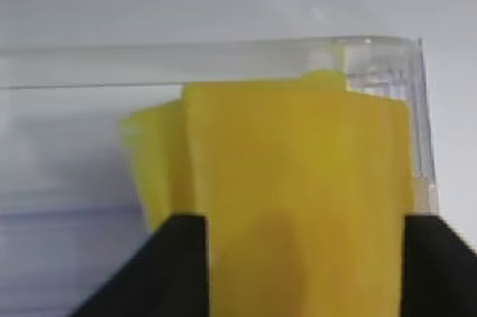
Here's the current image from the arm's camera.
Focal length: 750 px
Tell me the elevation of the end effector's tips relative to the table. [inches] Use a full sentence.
The tool tip's height over the table is 4.0 in.

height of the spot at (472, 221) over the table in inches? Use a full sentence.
Measured up from the table, the spot at (472, 221) is at 0.0 in.

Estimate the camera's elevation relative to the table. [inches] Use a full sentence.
The lens's height over the table is 8.8 in.

